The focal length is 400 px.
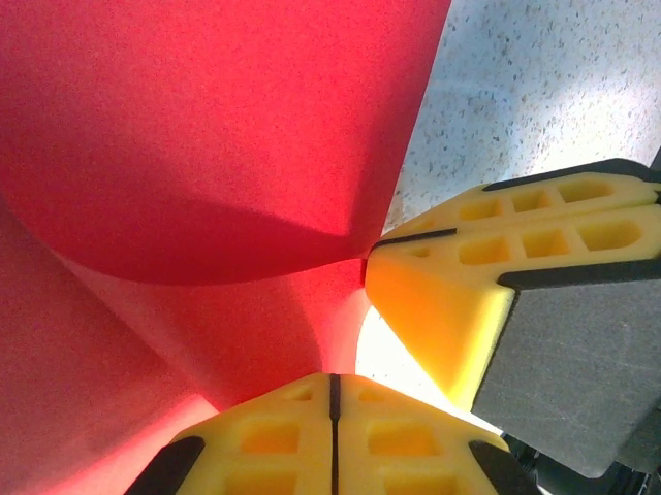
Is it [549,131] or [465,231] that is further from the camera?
[549,131]

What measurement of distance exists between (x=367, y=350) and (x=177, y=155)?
92 mm

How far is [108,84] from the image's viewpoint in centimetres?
6.3

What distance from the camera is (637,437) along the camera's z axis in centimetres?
8.5

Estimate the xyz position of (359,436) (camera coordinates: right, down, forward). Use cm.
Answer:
(0.5, 3.0, 6.4)

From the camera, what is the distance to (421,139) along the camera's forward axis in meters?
0.122

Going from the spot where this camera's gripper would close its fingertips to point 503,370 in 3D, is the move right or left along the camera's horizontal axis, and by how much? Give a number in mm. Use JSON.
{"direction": "right", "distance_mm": 34}

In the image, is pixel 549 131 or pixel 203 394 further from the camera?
pixel 549 131

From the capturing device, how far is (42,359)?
6.9 centimetres

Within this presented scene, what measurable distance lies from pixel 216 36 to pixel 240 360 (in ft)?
0.223

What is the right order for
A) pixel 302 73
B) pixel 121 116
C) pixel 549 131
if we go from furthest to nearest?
1. pixel 549 131
2. pixel 302 73
3. pixel 121 116

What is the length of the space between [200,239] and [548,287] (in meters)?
0.066

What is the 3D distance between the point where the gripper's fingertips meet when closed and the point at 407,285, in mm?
30

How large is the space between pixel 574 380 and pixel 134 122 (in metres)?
0.094

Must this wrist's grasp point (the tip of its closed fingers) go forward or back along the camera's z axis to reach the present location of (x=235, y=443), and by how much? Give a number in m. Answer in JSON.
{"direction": "back", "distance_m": 0.028}

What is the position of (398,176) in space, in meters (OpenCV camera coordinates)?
(0.020, -0.021, 0.118)

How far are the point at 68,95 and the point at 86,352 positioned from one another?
0.045 metres

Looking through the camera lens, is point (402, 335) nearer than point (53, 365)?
No

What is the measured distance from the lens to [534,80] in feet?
0.523

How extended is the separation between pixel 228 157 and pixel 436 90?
7.1 centimetres

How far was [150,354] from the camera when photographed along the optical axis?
3.25 inches

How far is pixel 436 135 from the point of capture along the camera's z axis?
0.127 meters

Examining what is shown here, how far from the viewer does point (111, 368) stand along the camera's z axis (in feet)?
0.256

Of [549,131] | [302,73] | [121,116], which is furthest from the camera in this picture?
[549,131]

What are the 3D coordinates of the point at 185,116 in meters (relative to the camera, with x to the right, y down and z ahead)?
(-0.026, -0.024, 0.073)

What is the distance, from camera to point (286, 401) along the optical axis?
7.6 cm

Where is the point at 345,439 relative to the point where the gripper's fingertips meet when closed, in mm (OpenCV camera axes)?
(1, -4, -30)
